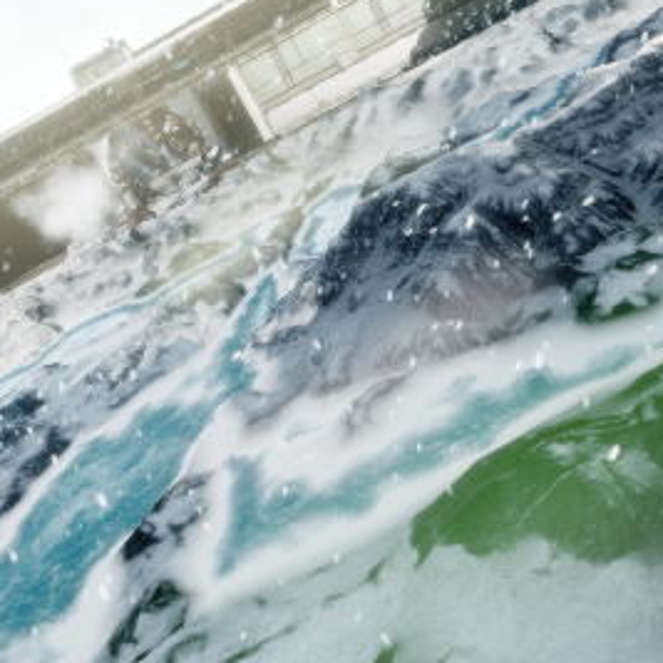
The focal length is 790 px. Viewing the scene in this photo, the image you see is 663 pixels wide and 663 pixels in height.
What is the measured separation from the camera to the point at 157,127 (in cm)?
3330

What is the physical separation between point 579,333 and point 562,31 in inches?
589

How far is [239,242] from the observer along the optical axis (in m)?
21.3

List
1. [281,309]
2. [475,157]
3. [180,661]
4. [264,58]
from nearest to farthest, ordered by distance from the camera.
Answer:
1. [180,661]
2. [475,157]
3. [281,309]
4. [264,58]

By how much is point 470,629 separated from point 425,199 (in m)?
7.42

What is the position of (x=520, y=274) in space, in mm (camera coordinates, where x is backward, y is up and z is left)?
(-10182, 766, -2402)

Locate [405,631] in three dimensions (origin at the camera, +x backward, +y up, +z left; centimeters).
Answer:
(-611, -223, -55)

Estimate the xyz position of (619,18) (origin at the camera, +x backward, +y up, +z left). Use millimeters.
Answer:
(-20672, 8331, -7591)

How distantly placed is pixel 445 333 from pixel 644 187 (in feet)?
10.5

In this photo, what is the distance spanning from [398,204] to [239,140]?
15500mm

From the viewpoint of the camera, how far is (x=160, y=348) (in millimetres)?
15909

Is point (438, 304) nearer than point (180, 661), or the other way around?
point (180, 661)

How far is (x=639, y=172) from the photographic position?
10.5m

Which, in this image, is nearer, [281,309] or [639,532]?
[639,532]

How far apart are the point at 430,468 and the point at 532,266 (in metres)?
3.12

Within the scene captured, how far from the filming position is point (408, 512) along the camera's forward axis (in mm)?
7950

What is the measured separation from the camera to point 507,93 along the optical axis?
1969 centimetres

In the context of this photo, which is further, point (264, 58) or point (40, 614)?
point (264, 58)

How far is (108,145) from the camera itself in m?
25.9

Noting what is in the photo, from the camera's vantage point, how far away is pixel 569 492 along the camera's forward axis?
20.2 ft

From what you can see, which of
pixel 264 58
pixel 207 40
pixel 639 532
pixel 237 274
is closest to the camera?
pixel 639 532

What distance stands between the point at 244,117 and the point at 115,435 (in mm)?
15475

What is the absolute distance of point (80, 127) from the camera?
3284cm
